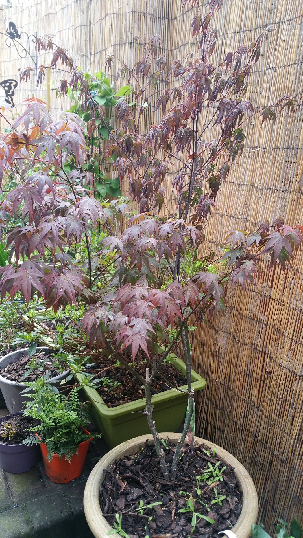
Query: how far between the orange plant pot at (63, 465) and the thin maple trunk at (190, 399)
(in metres) Round it. Answer in a sentence.
Result: That's roughly 0.4 m.
Query: The orange plant pot at (63, 465) less wide than 0.06 m?
Result: No.
Query: What would you say the width of the green foliage clump at (57, 421) is (metres)? Round it. Tell me briefly.
Result: Looks like 0.2 m.
